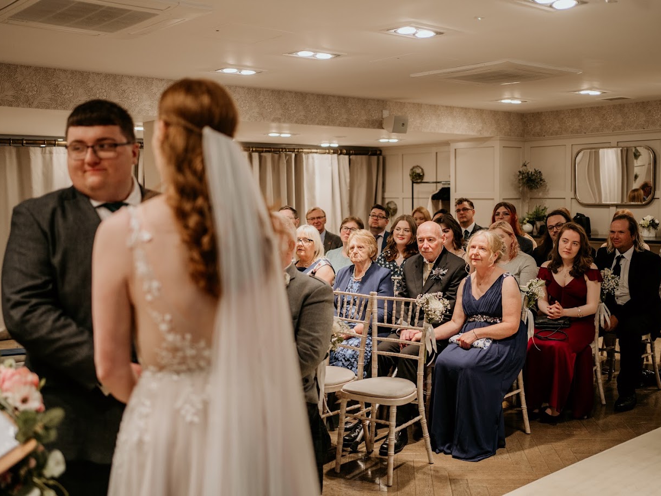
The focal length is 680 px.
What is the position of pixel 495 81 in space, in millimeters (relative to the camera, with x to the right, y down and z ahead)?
(1431, -1441, 5912)

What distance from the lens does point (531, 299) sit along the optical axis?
4420mm

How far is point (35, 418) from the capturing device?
151 centimetres

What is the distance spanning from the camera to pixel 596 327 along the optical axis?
16.0ft

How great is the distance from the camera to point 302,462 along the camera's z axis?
1.63m

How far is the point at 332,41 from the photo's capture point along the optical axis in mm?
4402

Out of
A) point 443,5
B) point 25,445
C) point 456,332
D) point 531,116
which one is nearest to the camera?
point 25,445

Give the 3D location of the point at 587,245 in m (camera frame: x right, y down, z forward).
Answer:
(1.82, -0.02, 4.82)

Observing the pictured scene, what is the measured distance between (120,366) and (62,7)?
2461 millimetres

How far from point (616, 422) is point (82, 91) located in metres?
4.70

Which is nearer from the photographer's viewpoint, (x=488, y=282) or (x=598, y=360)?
(x=488, y=282)

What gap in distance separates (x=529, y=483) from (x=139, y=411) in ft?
8.85

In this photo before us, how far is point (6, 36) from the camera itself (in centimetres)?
409

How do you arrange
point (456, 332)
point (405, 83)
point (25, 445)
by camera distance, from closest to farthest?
point (25, 445)
point (456, 332)
point (405, 83)

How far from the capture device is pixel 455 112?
328 inches

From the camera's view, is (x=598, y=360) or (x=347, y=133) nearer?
(x=598, y=360)

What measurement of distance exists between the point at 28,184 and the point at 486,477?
6.14 metres

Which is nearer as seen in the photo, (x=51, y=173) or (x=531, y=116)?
(x=51, y=173)

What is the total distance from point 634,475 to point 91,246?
3.23 meters

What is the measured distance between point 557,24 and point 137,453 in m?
3.58

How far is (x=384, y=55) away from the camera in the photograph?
16.2ft

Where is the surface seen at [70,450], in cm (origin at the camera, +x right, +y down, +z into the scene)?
(-67, 52, 177)

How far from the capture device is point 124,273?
4.70 feet
